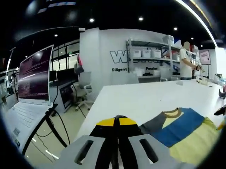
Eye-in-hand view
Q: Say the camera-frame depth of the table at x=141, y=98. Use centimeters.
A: Looks like 52.9 centimeters.
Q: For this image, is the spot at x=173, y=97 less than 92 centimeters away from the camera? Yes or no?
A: yes
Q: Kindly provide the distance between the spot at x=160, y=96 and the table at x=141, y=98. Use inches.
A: Close to 6.7 inches.
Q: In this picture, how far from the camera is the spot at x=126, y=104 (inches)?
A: Roughly 18.5 inches from the viewpoint.
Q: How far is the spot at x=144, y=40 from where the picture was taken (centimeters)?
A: It's 187.3 centimeters away.
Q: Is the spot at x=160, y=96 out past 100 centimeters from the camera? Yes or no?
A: no
